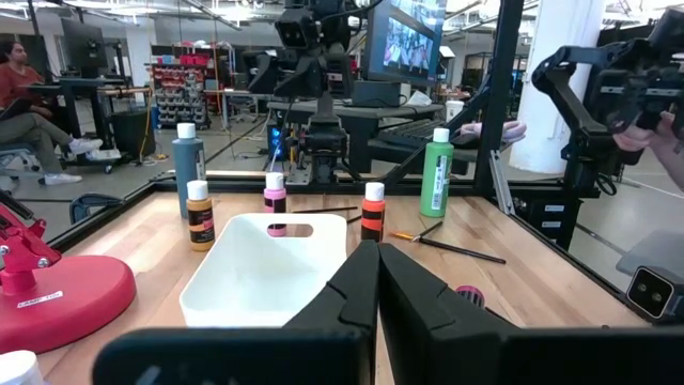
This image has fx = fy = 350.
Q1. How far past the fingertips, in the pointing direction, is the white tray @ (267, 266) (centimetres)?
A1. 26.7

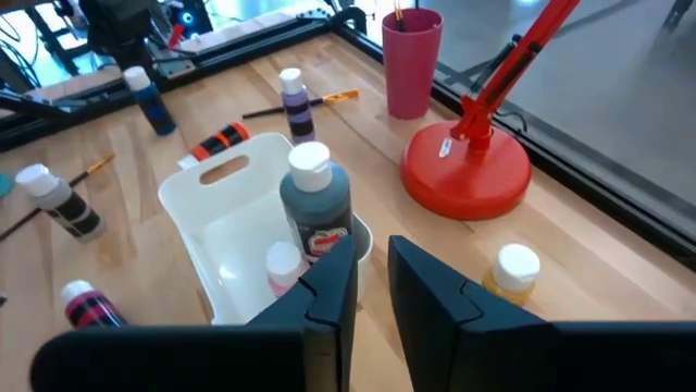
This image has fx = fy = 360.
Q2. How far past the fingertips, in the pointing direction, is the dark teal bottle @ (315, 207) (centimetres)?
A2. 12.0

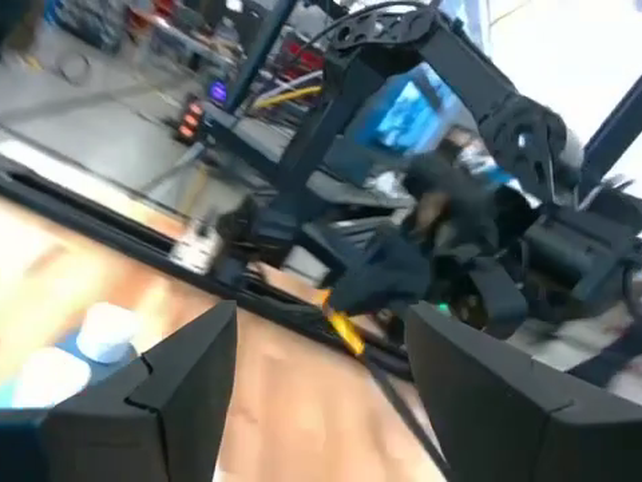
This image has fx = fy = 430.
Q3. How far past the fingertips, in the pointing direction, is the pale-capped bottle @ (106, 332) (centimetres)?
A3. 11.4

